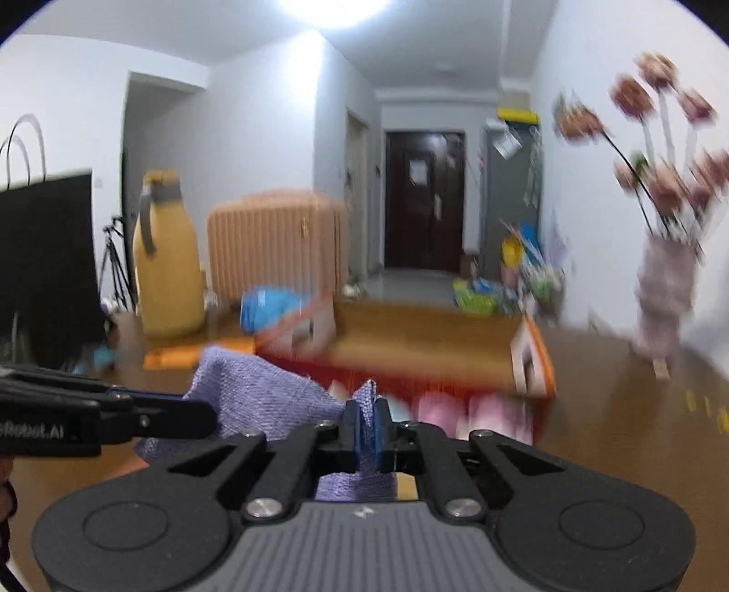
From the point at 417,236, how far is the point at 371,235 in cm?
72.5

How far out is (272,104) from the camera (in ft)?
8.494

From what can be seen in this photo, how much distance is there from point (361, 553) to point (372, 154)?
4787 millimetres

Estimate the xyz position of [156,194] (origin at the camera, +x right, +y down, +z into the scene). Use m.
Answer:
(-0.382, -0.245, 0.496)

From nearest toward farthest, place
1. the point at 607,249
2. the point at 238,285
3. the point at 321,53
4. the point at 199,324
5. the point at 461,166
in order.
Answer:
1. the point at 199,324
2. the point at 238,285
3. the point at 607,249
4. the point at 321,53
5. the point at 461,166

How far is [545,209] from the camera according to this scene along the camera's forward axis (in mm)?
2445

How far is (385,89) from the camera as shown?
12.796 feet

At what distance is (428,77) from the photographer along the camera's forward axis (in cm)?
334.7

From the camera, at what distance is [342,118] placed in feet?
10.154

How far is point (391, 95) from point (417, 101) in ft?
1.253

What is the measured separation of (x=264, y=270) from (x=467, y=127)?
4629mm

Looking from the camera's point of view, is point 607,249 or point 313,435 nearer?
point 313,435

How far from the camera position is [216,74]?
2.607m

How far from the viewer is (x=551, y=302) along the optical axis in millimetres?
1950

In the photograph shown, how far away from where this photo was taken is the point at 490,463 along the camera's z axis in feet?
0.244

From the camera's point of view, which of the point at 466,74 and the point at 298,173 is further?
the point at 466,74

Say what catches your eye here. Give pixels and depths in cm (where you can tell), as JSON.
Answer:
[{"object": "black paper bag", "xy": [45, 255]}, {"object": "yellow jug", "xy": [166, 264], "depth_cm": 54.2}]

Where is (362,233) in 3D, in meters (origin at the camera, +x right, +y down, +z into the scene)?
(-0.041, -1.214, 4.218)
